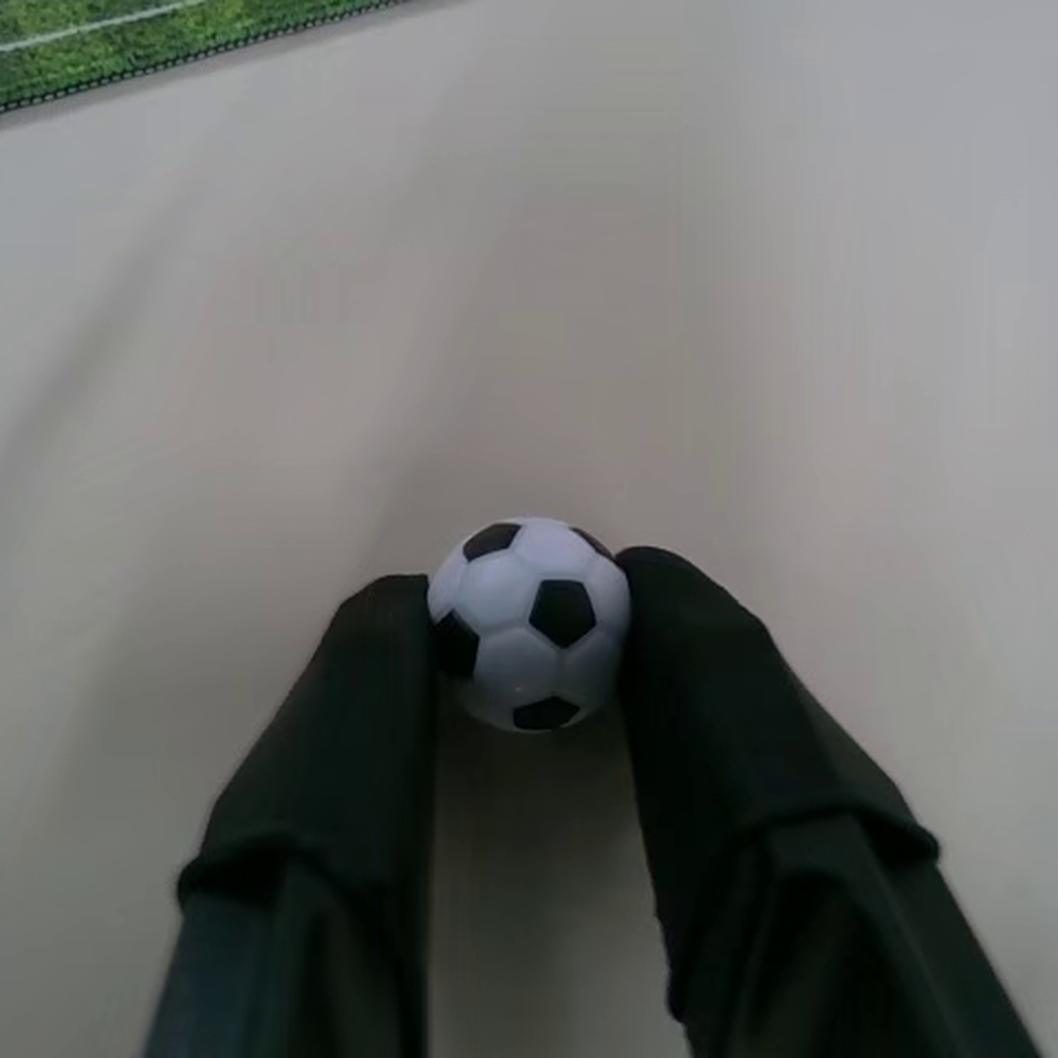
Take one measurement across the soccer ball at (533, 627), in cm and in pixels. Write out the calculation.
Real span ≈ 2.1 cm
Edges: (511, 519), (555, 728)
Apparent span = √((555 − 511)² + (728 − 519)²) = 214 px
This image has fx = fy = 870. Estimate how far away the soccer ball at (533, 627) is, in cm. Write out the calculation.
Distance from the camera = focal length × real span ÷ apparent span = 870 × 2.1 ÷ 214 = 8.5 cm
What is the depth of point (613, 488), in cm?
11.6
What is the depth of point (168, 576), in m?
0.109
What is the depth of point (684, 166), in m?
0.149
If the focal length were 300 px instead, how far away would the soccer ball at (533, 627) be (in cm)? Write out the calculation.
Distance from the camera = focal length × real span ÷ apparent span = 300 × 2.1 ÷ 214 = 2.9 cm
